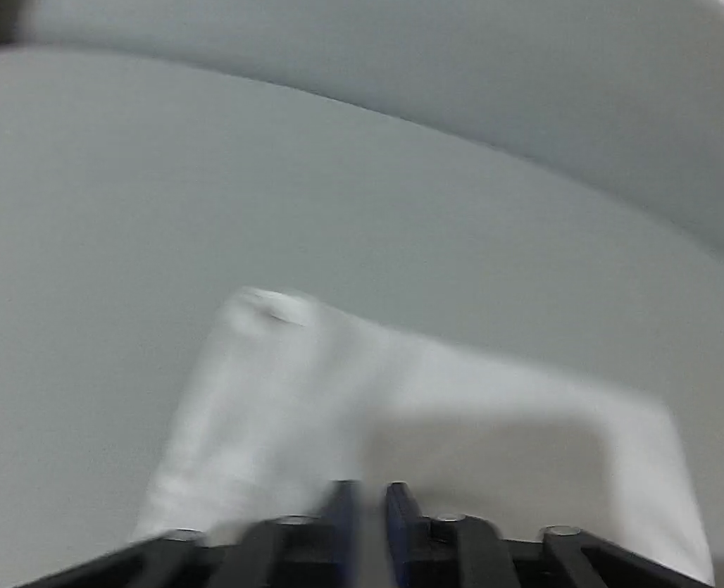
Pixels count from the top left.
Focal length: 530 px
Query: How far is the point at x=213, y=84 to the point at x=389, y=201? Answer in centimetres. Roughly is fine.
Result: around 19 centimetres
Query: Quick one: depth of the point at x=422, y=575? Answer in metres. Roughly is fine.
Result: around 0.09 metres
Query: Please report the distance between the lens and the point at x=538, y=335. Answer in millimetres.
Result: around 263 millimetres
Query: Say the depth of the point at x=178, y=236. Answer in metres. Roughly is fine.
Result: around 0.24 metres
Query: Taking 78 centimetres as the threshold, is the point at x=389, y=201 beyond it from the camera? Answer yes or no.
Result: no
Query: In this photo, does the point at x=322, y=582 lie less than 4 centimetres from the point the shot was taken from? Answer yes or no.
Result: no
